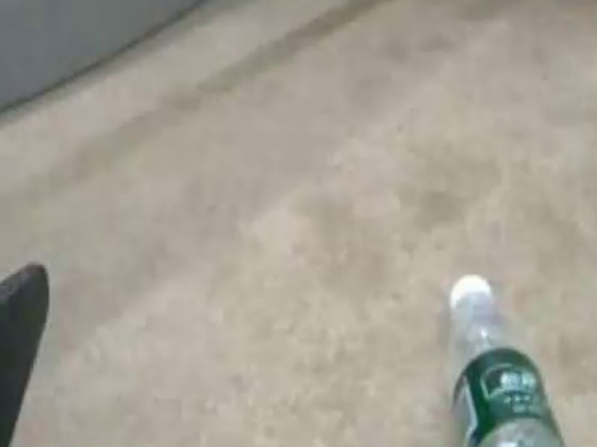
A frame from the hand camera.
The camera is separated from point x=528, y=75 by 34.6 in.
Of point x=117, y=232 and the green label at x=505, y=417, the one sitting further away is point x=117, y=232.
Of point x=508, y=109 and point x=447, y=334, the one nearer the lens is point x=447, y=334.
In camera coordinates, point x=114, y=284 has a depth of 24.6 in.
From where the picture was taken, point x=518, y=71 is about 34.9 in away.
